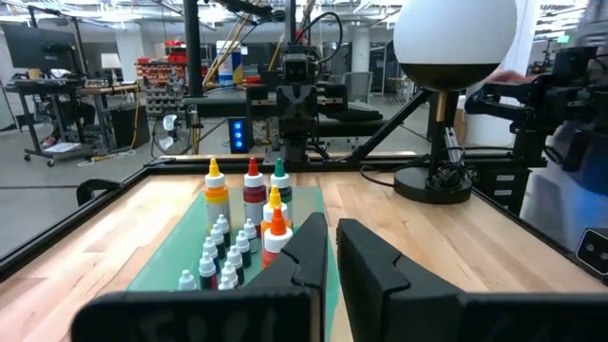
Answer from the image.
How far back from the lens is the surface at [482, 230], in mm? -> 464 millimetres
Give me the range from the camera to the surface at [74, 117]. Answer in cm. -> 337 centimetres
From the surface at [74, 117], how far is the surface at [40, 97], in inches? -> 15 inches
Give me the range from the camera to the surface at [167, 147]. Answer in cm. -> 333 centimetres
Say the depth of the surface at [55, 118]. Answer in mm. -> 3351 millimetres
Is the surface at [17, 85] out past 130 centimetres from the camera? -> yes
